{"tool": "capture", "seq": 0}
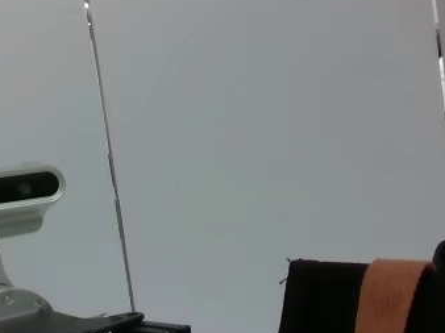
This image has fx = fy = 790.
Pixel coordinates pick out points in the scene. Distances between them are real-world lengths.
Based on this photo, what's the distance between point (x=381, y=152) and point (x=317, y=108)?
About 91 millimeters.
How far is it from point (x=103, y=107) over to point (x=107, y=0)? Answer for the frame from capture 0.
Roughly 110 millimeters in a straight line.
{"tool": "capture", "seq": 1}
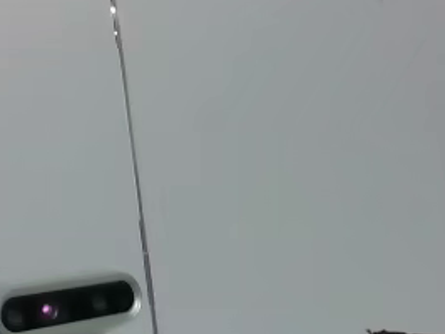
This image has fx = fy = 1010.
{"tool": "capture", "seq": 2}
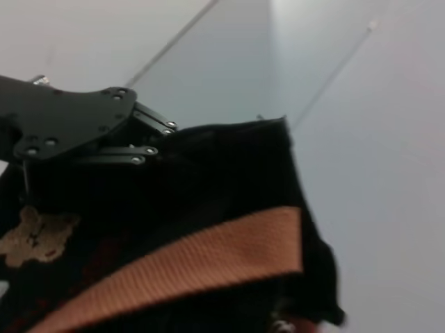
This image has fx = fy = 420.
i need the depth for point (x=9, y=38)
About 686 millimeters.
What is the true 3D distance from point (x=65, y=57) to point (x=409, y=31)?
Around 602 millimeters.
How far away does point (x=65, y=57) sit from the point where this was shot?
Maybe 758 millimeters.
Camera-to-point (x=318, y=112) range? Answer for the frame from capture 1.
Estimated at 879 millimeters.
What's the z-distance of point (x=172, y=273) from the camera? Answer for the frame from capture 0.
Roughly 875 millimeters.
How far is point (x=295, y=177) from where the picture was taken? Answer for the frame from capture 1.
879 millimeters.
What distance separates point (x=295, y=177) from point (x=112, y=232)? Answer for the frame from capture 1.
Just about 165 millimeters.
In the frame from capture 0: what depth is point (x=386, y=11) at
Roughly 909 millimeters from the viewpoint.
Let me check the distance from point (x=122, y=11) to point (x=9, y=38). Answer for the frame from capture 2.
My estimate is 212 millimeters.
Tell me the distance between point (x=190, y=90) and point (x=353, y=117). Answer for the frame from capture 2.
Close to 310 millimeters.
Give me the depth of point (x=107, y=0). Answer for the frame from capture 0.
The camera is 836 millimeters from point (x=107, y=0).
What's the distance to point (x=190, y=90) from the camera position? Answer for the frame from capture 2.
It's roughly 802 millimeters from the lens.
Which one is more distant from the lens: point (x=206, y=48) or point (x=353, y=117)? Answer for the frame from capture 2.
Probably point (x=206, y=48).
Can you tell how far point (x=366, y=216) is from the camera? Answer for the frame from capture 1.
It's about 892 millimeters away.
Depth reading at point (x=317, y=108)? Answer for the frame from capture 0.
Close to 898 millimeters.
